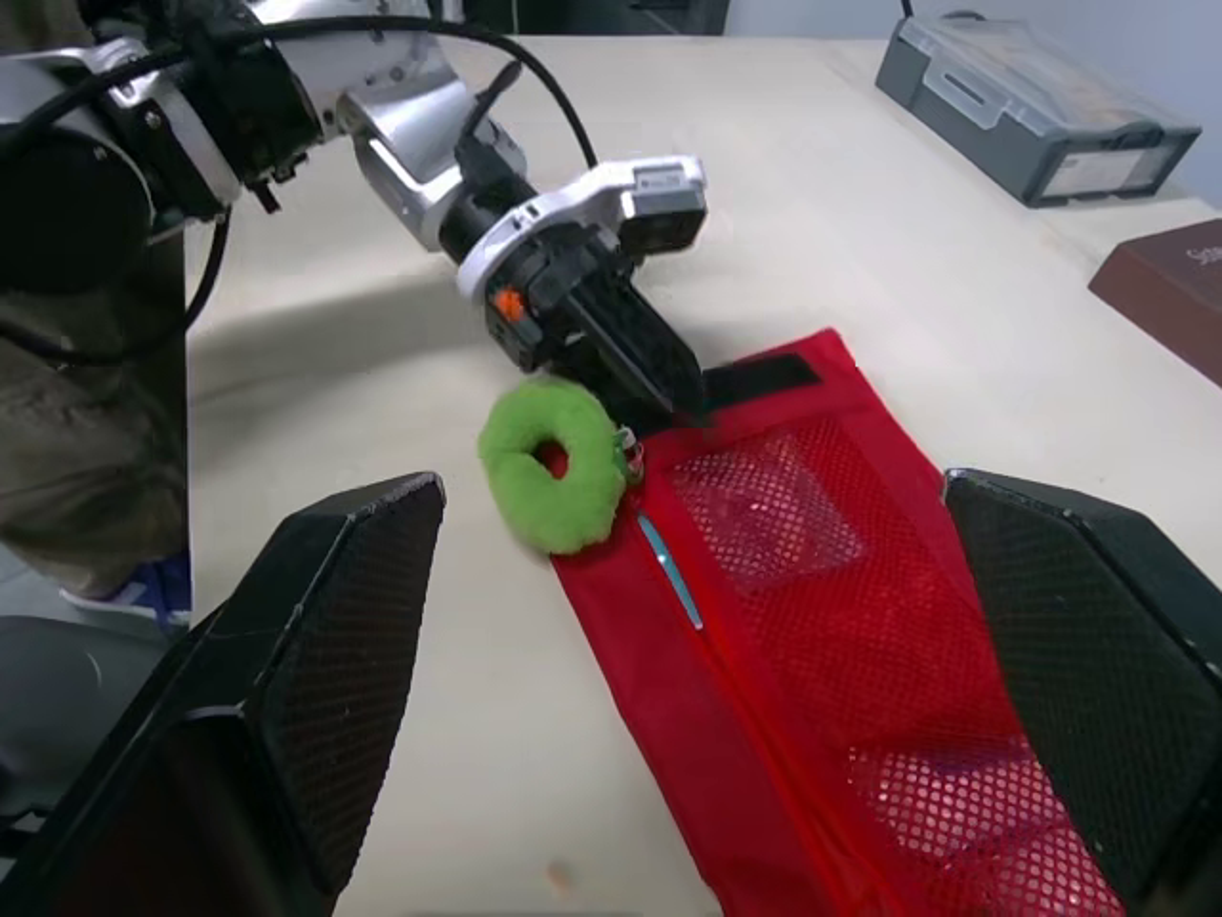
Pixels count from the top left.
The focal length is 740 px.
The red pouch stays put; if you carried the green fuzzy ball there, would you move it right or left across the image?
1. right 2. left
1.
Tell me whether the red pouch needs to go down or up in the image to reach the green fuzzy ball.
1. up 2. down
1.
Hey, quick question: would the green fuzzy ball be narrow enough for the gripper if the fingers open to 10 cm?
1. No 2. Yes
2.
